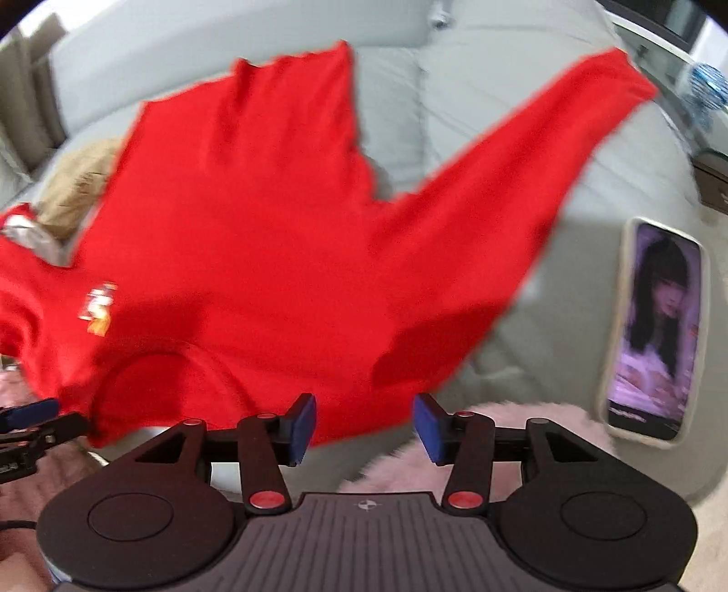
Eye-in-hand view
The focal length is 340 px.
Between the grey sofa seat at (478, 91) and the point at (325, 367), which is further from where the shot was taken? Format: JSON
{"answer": "grey sofa seat at (478, 91)"}
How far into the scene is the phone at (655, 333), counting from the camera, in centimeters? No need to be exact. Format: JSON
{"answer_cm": 19}
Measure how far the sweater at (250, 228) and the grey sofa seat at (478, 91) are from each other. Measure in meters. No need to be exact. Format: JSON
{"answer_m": 0.30}
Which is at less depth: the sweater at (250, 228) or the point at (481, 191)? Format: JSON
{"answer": "point at (481, 191)"}
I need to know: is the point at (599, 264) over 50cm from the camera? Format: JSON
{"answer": false}
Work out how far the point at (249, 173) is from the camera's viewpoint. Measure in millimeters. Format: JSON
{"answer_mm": 328}
